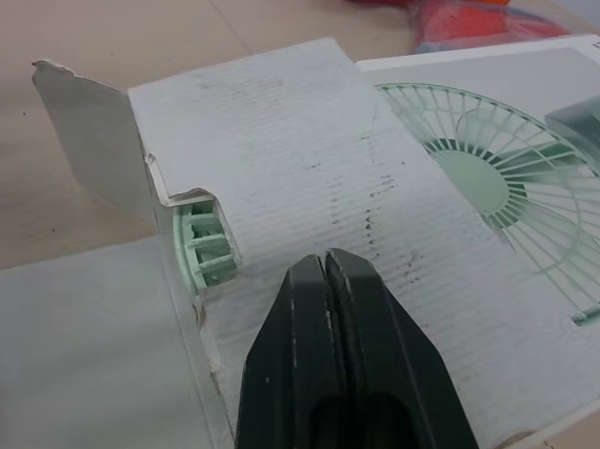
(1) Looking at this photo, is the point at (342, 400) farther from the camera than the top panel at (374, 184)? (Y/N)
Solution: N
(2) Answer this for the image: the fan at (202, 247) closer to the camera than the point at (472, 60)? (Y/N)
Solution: Y
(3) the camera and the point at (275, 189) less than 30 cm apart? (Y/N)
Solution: Y
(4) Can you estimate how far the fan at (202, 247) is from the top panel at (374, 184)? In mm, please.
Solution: Around 55 mm, point to point.
